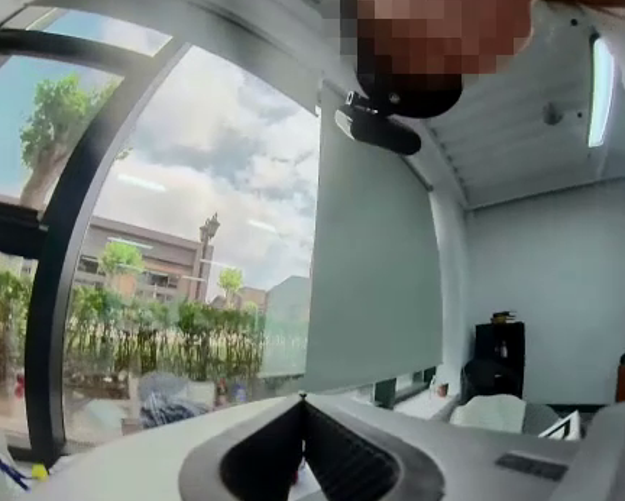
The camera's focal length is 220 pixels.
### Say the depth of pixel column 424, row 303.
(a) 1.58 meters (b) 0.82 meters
a

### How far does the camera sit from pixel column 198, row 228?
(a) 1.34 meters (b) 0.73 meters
b

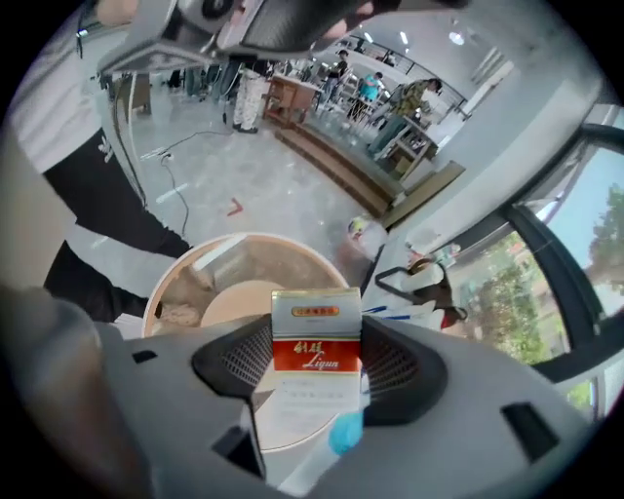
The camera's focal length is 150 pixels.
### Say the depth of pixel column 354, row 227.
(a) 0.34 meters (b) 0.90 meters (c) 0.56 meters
b

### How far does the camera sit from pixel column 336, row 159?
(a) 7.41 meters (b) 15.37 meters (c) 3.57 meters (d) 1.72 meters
d

